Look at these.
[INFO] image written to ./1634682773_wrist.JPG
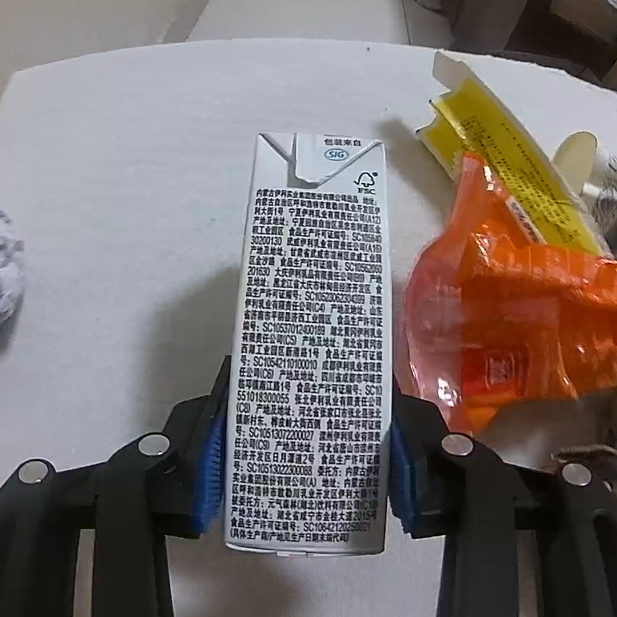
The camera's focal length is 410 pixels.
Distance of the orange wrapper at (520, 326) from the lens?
I'd estimate 139 mm.

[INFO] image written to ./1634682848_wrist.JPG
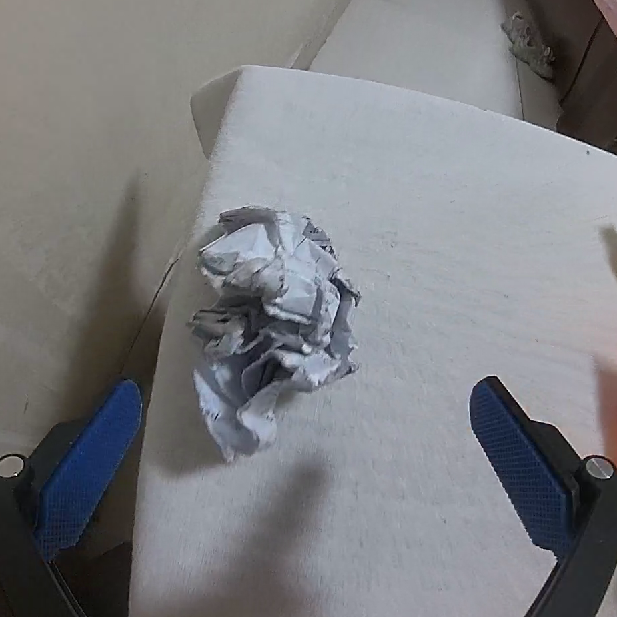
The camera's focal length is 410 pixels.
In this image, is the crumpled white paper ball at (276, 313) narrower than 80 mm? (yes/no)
yes

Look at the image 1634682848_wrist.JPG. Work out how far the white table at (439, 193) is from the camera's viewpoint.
Around 209 mm.

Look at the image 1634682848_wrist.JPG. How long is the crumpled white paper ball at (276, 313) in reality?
I'd put the crumpled white paper ball at (276, 313) at 78 mm.

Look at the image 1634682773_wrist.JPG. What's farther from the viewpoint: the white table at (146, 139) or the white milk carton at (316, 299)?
I think the white table.

